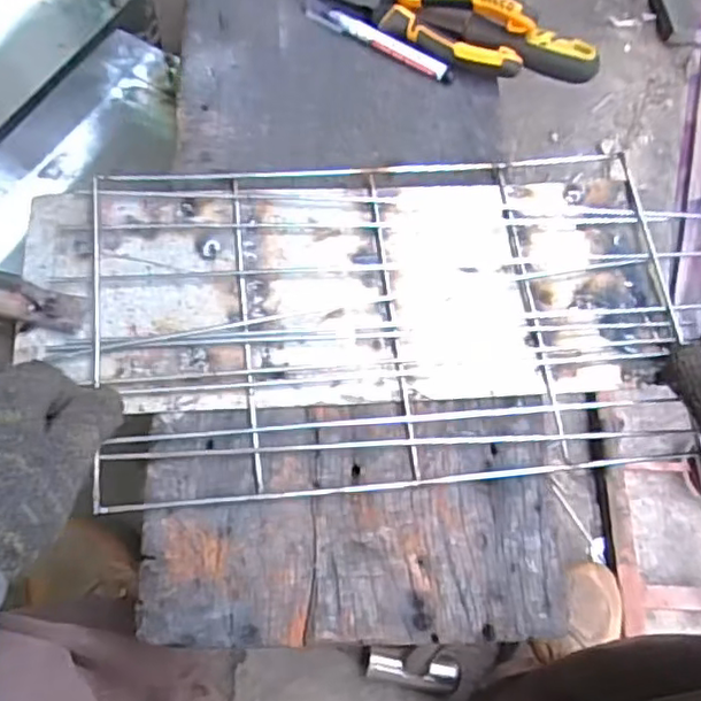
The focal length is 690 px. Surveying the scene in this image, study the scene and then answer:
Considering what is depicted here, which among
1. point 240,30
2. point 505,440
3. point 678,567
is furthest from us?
point 678,567

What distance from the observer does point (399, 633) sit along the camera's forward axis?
1.281ft

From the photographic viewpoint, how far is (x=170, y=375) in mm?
434

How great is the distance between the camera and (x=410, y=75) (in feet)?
1.78

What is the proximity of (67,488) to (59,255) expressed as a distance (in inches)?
7.18

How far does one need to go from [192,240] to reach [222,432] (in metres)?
0.13

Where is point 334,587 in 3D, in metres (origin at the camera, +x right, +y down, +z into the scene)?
(-0.009, 0.135, 0.396)

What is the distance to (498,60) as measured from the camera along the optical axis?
20.81 inches

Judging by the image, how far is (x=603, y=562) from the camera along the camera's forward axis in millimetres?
807

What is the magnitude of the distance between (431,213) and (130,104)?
1.927 ft

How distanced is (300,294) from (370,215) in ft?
0.26

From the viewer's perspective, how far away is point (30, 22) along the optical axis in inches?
37.00

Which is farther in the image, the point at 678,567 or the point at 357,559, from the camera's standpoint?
the point at 678,567

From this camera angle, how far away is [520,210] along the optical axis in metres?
0.50

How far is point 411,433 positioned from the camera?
43.5cm

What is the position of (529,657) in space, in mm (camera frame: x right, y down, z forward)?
(177, 304, 689)

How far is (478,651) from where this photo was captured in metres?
0.76

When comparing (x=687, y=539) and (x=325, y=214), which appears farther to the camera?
(x=687, y=539)

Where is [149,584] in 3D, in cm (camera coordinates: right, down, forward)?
(-11.2, 13.1, 38.8)

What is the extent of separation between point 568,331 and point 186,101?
320mm

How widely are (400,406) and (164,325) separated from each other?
0.523 ft

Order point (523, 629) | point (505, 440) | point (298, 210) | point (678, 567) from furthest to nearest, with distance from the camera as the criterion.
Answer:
1. point (678, 567)
2. point (298, 210)
3. point (505, 440)
4. point (523, 629)

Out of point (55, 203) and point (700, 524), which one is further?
point (700, 524)
